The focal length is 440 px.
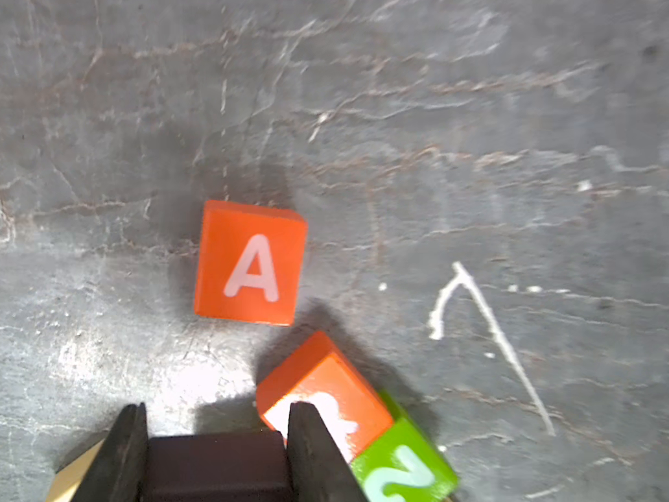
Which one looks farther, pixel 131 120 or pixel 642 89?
pixel 642 89

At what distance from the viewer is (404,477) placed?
6.06 inches

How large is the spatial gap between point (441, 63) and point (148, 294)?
0.372ft

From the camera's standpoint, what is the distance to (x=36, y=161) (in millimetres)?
112

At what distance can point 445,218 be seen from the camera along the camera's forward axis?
0.153 metres

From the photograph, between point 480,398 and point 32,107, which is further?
point 480,398

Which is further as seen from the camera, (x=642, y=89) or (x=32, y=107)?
(x=642, y=89)

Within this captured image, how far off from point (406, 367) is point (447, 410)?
2.1 centimetres

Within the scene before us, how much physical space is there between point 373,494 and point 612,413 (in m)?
0.091

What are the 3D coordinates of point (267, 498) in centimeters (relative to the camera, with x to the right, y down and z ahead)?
(-1.3, 4.1, 8.4)

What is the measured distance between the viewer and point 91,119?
11.4cm

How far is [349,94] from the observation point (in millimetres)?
134

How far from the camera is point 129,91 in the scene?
11.5 centimetres

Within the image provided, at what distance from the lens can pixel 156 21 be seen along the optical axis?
0.369 ft

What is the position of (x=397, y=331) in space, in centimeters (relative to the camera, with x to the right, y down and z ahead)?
(1.8, 2.4, 15.9)

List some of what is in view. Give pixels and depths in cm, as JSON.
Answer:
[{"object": "block", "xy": [251, 262], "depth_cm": 12.3}]

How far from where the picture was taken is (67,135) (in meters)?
0.113

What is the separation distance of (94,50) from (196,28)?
31 mm
